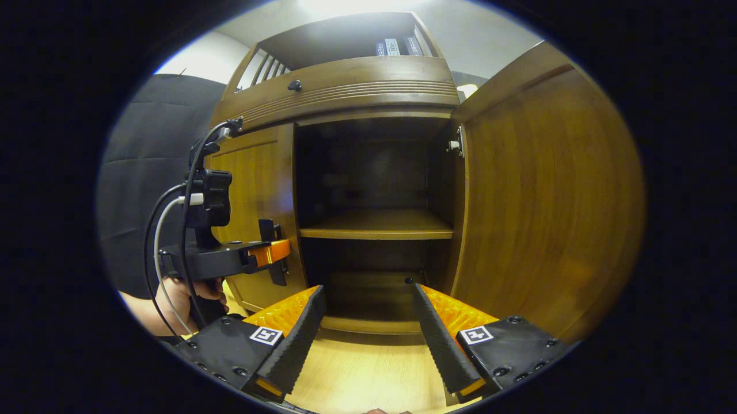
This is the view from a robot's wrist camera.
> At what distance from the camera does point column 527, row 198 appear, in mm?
The camera is 109 mm from point column 527, row 198.
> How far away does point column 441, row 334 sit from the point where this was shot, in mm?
Point column 441, row 334 sits about 72 mm away.
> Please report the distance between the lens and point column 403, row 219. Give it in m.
Approximately 0.381 m.
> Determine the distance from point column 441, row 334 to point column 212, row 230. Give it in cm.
It comes to 50.0 cm.
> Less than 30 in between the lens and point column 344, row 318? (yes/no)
yes
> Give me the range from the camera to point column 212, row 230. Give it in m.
It's about 0.330 m away.
